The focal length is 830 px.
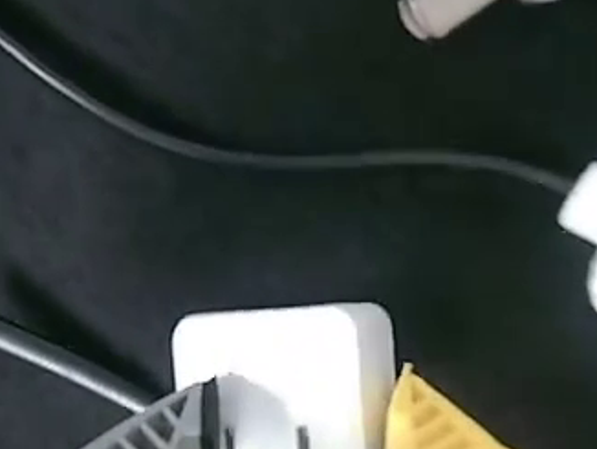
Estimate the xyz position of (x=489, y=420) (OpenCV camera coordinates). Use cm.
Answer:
(2.8, 2.9, 12.2)

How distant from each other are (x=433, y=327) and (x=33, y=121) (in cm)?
6.5

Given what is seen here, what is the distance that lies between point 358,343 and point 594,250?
3.6 centimetres

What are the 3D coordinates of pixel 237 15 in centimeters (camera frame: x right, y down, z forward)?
(-0.8, -2.8, 11.6)

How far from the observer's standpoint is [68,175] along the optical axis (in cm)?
12.1

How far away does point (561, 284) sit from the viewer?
0.12 meters

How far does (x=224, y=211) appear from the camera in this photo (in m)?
0.12

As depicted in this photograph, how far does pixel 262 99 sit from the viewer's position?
0.12m

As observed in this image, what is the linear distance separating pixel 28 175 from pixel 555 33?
0.248 feet

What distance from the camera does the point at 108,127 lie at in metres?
0.12

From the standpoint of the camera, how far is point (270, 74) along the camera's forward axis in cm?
11.7

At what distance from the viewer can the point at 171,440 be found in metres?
0.11

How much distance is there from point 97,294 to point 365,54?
52mm

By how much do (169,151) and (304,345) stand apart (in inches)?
1.35

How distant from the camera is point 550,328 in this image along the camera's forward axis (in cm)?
11.9

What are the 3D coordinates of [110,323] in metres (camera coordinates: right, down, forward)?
(-0.028, 0.015, 0.124)

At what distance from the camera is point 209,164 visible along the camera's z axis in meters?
0.12

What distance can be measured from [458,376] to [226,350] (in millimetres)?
34
